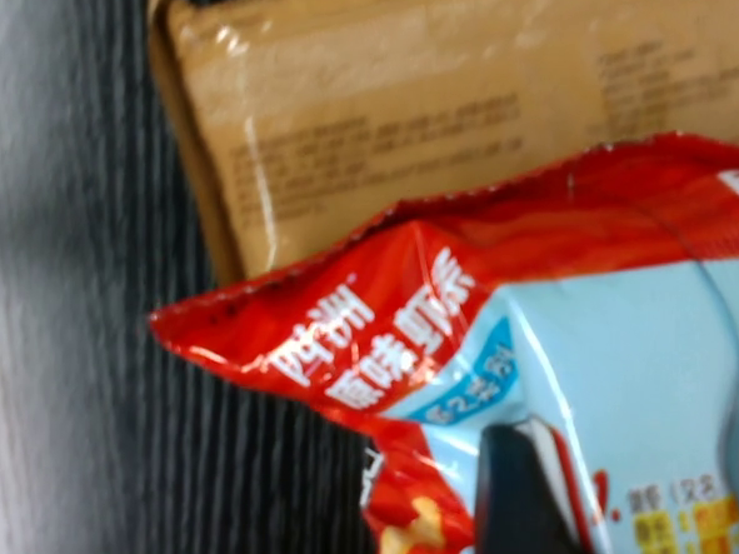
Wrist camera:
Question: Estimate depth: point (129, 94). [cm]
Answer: 15.1 cm

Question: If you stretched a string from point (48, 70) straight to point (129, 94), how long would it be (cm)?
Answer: 1.6 cm

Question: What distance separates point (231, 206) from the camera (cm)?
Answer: 15.3 cm

